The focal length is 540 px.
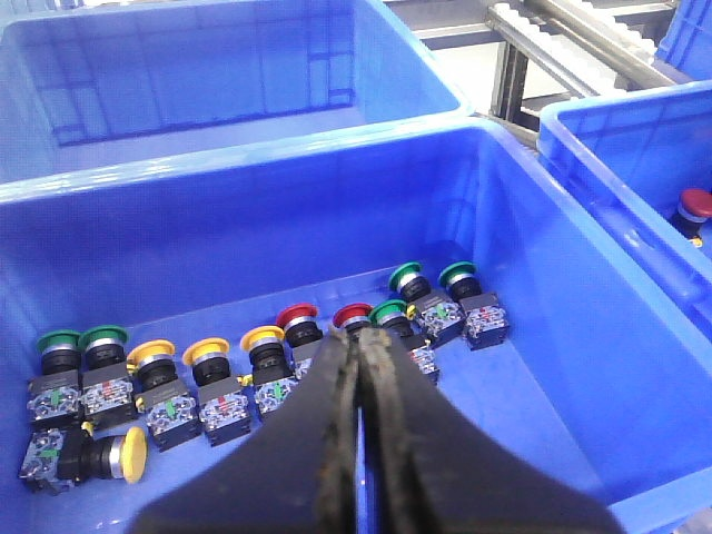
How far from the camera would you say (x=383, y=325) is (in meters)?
0.477

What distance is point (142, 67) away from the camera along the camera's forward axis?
66.6cm

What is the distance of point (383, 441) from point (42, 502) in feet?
1.333

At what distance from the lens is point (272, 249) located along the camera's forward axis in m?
0.487

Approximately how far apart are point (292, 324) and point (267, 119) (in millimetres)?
382

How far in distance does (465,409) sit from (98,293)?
1.044ft

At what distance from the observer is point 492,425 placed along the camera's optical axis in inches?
17.33

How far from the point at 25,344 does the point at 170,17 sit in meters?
0.401

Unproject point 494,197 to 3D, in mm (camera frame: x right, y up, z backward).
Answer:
(119, 39, -474)

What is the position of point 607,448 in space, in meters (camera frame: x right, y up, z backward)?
(0.179, -0.147, -0.392)

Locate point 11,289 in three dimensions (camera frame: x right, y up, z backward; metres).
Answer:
(-0.262, -0.036, -0.418)

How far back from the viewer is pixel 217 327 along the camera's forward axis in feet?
1.631

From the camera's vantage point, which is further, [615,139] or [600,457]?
[615,139]

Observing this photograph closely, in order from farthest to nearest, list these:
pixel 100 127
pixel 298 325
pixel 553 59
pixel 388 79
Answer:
pixel 553 59
pixel 100 127
pixel 388 79
pixel 298 325

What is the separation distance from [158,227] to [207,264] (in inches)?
2.31

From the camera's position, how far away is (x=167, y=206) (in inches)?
16.56

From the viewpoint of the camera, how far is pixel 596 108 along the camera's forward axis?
19.56 inches

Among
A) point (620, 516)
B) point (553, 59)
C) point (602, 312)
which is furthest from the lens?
point (553, 59)

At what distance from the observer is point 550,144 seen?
0.469 meters

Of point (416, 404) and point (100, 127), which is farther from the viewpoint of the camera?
point (100, 127)

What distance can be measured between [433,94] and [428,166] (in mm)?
103

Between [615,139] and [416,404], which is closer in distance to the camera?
[416,404]

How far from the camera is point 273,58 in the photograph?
27.91 inches
